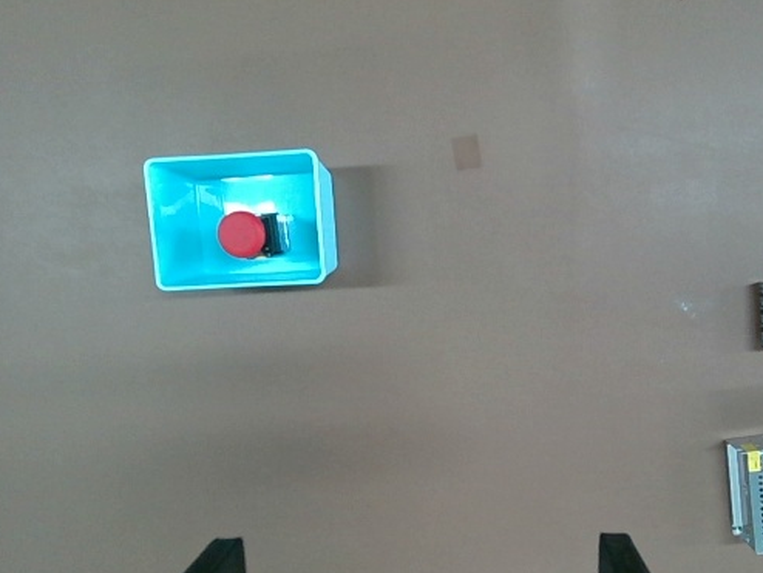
Laterally, the red button @ x=240, y=230 lies away from the gripper tips by 0.170m to the left.
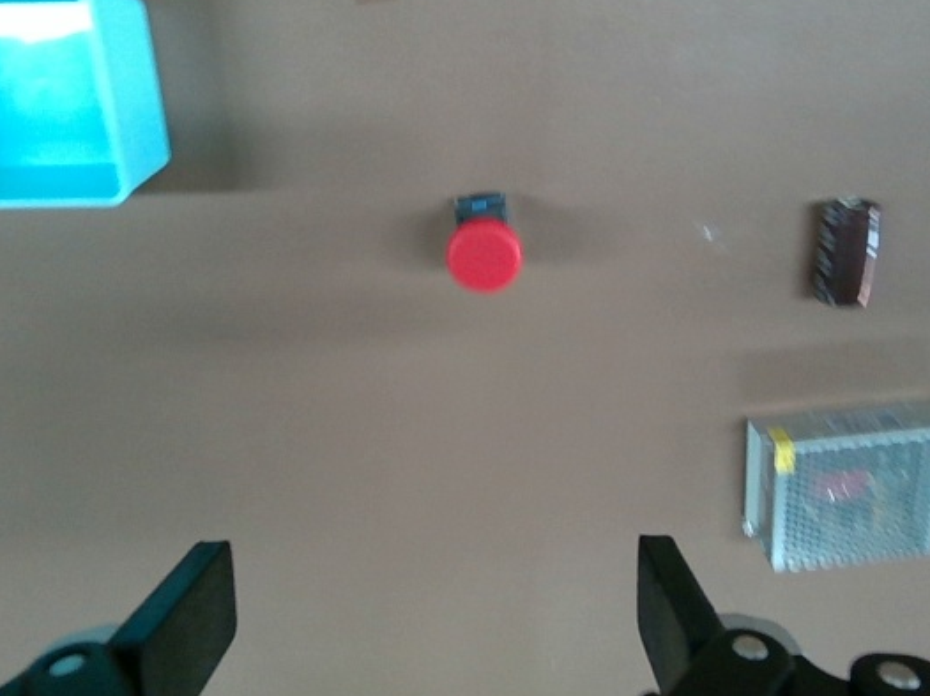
Laterally, the red button @ x=483, y=253 lies away from the gripper tips by 0.010m to the right.
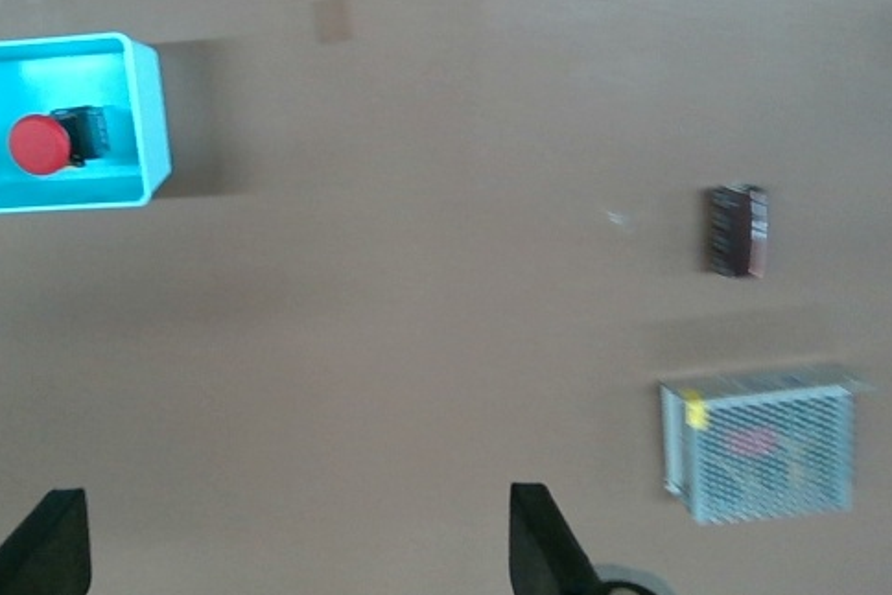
Laterally, the red button @ x=41, y=146 lies away from the gripper tips by 0.182m to the left.
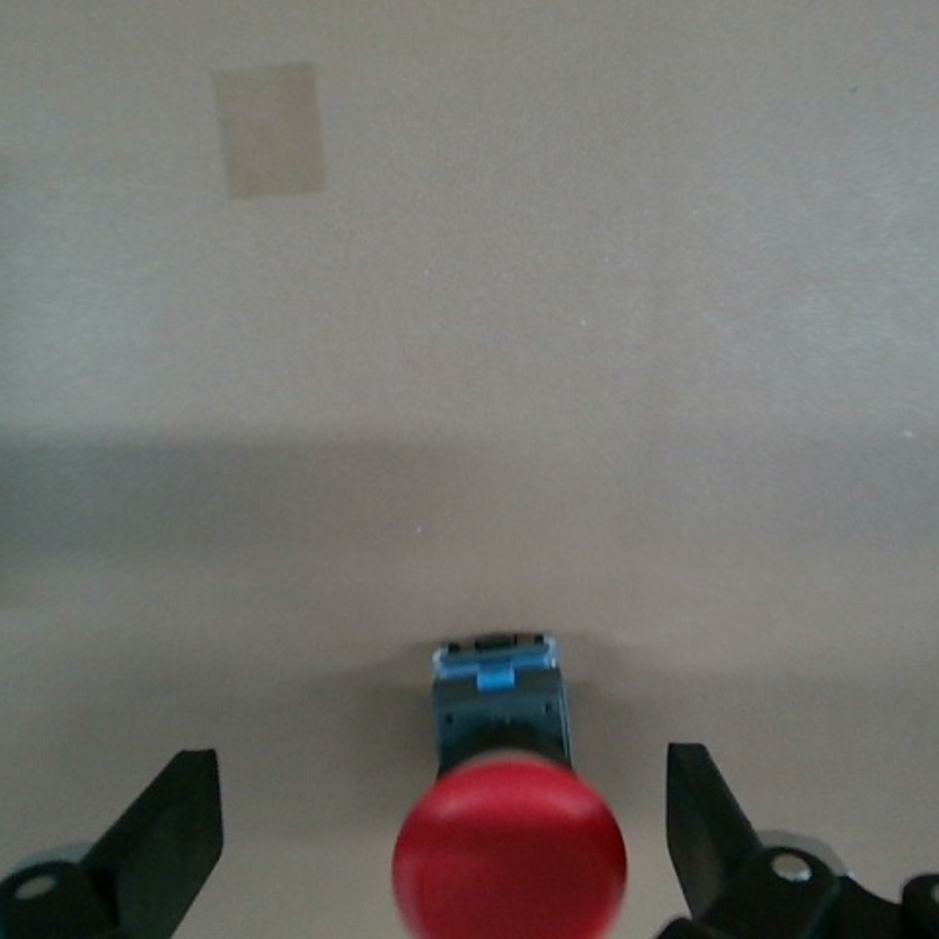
Laterally, the red button @ x=509, y=851 lies away from the gripper tips by 0.013m to the right.
